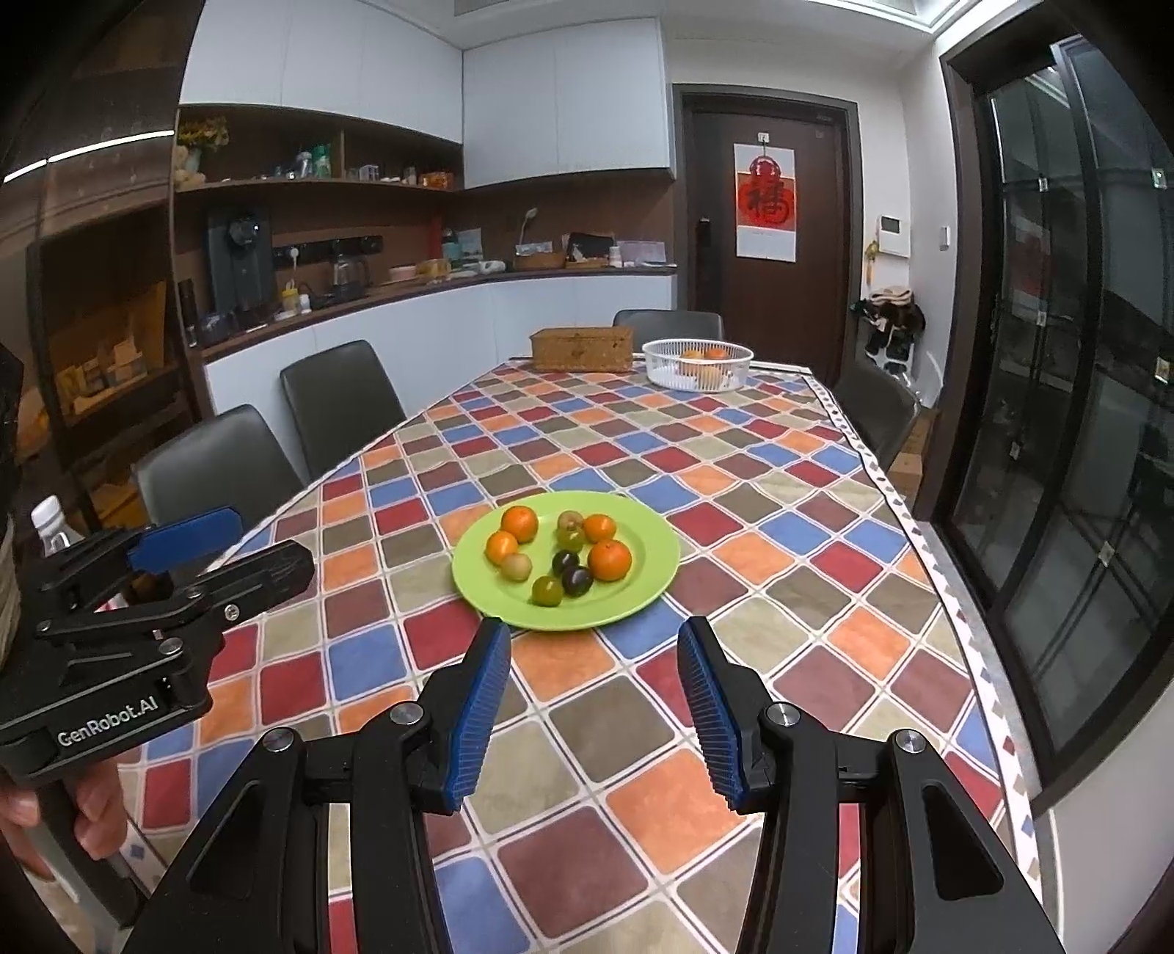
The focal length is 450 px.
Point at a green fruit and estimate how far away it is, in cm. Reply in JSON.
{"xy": [548, 591], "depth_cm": 37.6}
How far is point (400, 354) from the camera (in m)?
1.464
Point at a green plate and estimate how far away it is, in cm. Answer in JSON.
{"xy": [654, 544], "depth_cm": 44.4}
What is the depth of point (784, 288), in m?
2.119
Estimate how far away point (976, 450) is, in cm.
141.2
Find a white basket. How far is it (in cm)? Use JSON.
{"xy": [711, 376], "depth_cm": 90.2}
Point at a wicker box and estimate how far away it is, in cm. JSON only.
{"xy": [560, 349], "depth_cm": 109.2}
